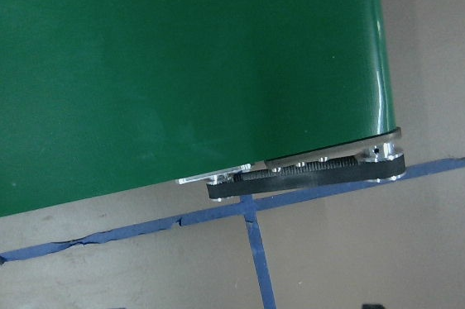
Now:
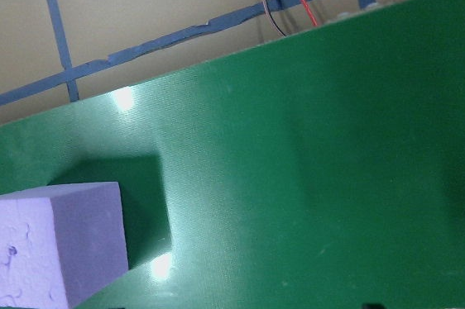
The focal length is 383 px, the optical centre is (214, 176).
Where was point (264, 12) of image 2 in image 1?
out of view
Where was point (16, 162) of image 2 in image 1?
out of view
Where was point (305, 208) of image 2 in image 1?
[120, 86]
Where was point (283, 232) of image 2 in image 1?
[101, 111]
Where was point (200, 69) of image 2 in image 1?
out of view
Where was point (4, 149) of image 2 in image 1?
out of view
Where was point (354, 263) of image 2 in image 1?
[167, 134]
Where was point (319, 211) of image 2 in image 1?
[133, 87]
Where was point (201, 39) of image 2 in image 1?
out of view
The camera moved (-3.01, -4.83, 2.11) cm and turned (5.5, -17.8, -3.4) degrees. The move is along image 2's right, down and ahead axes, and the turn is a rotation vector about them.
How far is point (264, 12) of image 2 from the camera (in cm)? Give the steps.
Match in image 1: out of view, so can't triangulate
Estimated depth ≈ 26.7 cm
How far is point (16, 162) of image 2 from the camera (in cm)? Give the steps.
Match in image 1: out of view, so can't triangulate
Estimated depth ≈ 26.7 cm
